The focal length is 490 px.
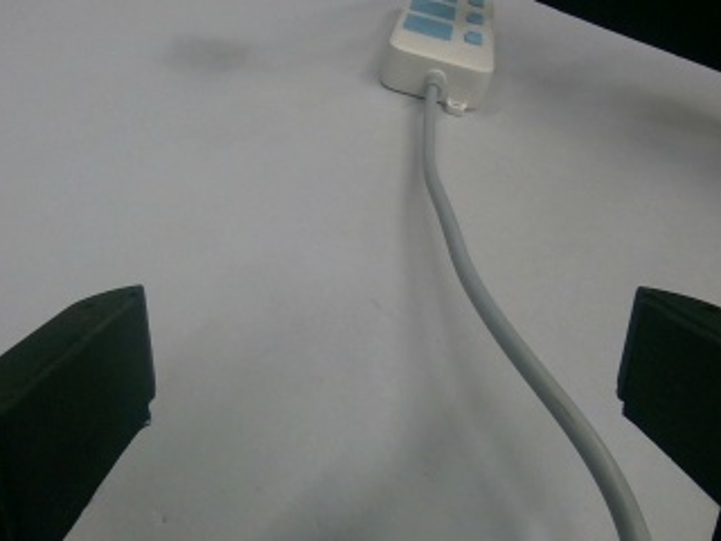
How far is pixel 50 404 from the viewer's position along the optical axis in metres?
0.061

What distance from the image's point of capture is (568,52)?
0.443 meters

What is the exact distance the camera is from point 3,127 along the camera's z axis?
0.232 metres

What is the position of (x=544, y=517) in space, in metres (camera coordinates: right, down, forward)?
(0.058, 0.078, 0.157)

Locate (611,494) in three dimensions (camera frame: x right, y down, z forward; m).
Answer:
(0.083, 0.074, 0.164)

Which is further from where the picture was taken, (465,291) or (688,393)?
(465,291)

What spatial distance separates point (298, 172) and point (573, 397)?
16.3 cm

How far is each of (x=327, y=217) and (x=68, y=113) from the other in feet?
0.491

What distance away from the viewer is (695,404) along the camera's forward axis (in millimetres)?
77

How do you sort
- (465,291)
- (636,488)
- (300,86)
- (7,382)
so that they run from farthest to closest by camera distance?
(300,86) > (465,291) > (636,488) > (7,382)

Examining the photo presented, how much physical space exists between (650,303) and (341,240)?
15.3 centimetres

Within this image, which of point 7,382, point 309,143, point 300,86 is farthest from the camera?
point 300,86

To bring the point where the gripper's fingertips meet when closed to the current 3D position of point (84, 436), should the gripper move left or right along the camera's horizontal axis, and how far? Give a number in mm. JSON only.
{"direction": "left", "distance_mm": 45}

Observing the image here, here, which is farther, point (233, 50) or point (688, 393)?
point (233, 50)

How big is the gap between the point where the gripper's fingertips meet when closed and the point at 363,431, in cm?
6.9

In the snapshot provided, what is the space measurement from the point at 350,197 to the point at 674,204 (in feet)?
0.669

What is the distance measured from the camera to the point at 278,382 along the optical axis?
170 millimetres

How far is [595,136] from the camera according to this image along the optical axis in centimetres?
34.2

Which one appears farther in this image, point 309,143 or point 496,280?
point 309,143

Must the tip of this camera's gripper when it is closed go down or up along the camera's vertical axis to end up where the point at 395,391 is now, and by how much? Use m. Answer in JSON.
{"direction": "down", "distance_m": 0.036}

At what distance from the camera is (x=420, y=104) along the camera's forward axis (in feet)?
1.064

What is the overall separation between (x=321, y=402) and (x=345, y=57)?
0.270m

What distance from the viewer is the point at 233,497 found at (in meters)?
0.142

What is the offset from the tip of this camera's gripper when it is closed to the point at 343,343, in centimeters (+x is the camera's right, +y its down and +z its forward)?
(-1.1, 2.0, 7.2)

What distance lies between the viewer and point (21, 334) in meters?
0.162

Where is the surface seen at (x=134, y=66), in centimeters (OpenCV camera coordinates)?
(-13.8, -12.4, 29.1)

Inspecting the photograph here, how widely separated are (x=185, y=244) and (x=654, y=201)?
270mm
